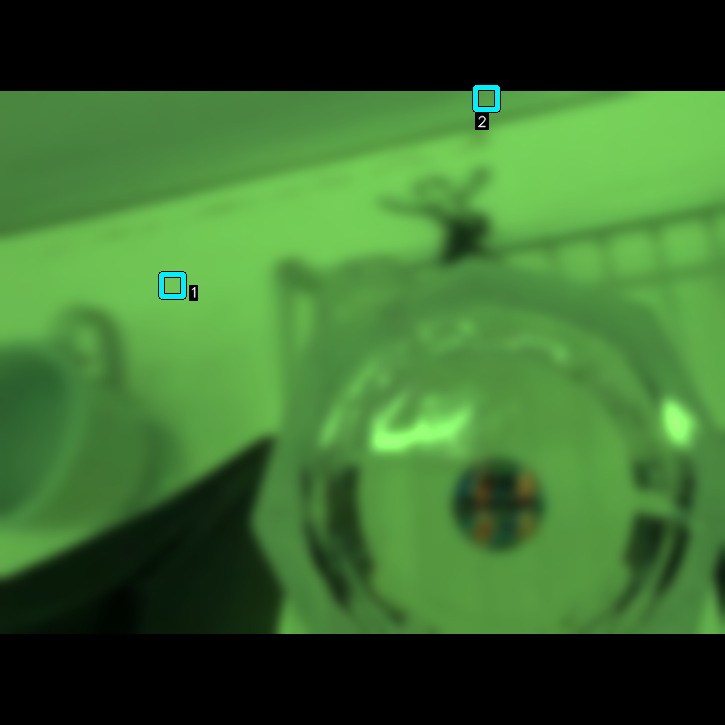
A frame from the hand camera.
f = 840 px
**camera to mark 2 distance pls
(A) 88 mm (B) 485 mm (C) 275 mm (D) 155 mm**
(B)

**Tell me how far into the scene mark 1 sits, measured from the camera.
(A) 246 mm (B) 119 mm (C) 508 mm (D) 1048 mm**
(C)

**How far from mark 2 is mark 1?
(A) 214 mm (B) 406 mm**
(A)

